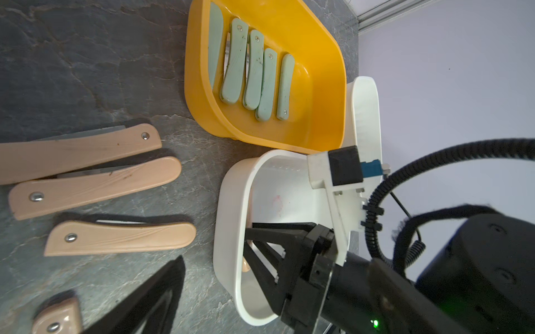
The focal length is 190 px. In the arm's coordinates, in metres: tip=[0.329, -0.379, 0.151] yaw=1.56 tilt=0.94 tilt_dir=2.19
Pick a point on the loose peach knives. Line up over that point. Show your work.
Loose peach knives: pixel (121, 239)
Spot straight below the gripper: (175, 224)
Offset right in the image ≈ -0.040 m
Offset up in the image ≈ -0.003 m
Image right, in the arm's axes = (cos(yaw), sin(yaw)) = (cos(1.56), sin(1.56)) = (0.011, 1.000)
Image up, in the arm's axes = (-sin(yaw), cos(yaw)) = (-1.000, 0.011)
Move = offset right * image right + offset up * image up = -0.040 * (0.011, 1.000) + (-0.003) * (-1.000, 0.011) = (0.003, -0.040) m
Goal = tip + move = (0.329, -0.379) + (0.003, -0.040) = (0.332, -0.419) m
Length of the move = sqrt(0.003^2 + (-0.040)^2) = 0.040 m
Lined up already (within 0.02 m)? 0.040 >= 0.02, so no
